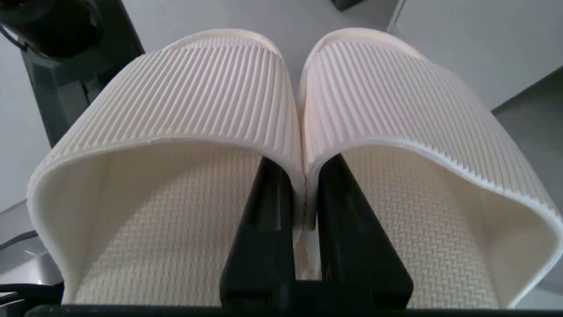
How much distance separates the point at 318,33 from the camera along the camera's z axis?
32.19 inches

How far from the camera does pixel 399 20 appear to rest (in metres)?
0.526

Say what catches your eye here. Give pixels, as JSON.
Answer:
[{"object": "white slippers", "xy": [166, 114]}]

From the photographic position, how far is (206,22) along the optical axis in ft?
2.801
